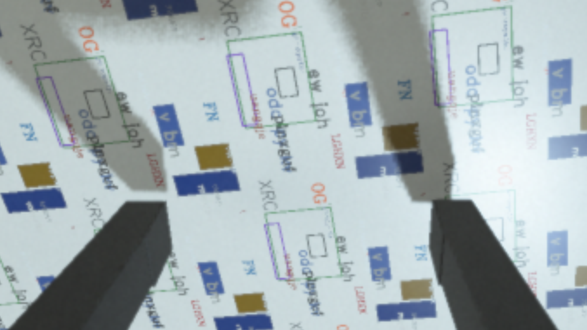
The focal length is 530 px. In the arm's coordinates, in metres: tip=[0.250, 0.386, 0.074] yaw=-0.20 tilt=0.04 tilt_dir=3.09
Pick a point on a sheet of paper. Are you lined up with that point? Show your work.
Sheet of paper: pixel (313, 124)
Where the gripper would land: (305, 197)
Offset right in the image ≈ 0.002 m
Offset up in the image ≈ 0.023 m
Image right, in the arm's axes = (cos(yaw), sin(yaw)) = (cos(-0.20), sin(-0.20)) = (0.980, -0.199)
Image up, in the arm's axes = (-sin(yaw), cos(yaw)) = (0.199, 0.980)
Move = offset right × image right + offset up × image up = 0.002 × (0.980, -0.199) + 0.023 × (0.199, 0.980) = (0.007, 0.022) m
Target = tip + move = (0.250, 0.386) + (0.007, 0.022) = (0.257, 0.408) m
Length of the move = √(0.007² + 0.022²) = 0.023 m
Lined up (within 0.02 m)? 0.023 ≥ 0.02, so no
